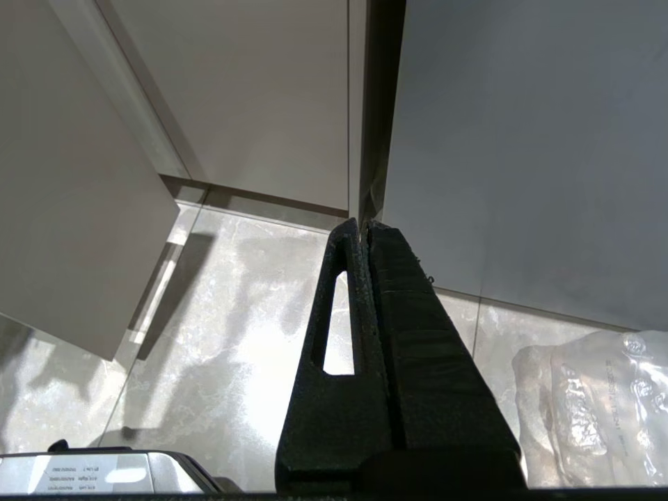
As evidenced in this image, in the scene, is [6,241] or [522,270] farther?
[522,270]

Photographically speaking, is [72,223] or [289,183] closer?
[72,223]

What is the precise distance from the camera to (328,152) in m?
0.654

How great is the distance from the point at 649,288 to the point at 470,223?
0.276m

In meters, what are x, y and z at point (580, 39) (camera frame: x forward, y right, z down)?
(0.318, 0.176, -0.151)

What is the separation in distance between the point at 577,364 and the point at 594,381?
0.040m

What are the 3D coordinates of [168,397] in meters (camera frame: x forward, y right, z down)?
(0.754, -0.283, 0.251)

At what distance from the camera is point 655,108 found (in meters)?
0.354

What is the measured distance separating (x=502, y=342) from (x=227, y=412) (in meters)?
0.501

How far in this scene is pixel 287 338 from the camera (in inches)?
31.17

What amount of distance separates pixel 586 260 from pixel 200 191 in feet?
2.288

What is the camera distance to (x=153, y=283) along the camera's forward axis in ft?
2.741

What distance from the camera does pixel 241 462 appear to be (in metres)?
0.711

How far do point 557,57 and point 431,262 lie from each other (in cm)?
42.6

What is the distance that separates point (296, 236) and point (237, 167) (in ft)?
0.621

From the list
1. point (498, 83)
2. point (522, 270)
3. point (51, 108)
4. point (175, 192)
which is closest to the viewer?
point (498, 83)

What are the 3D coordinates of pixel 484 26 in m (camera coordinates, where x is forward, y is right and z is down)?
(0.325, 0.110, -0.163)

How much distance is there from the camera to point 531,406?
0.760 metres

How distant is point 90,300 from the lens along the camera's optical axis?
0.617m

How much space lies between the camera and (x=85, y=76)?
51.9cm

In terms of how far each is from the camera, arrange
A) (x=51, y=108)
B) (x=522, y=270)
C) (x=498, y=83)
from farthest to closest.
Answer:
(x=522, y=270)
(x=51, y=108)
(x=498, y=83)

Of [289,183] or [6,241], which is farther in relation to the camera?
[289,183]

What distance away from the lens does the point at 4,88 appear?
42.6 centimetres
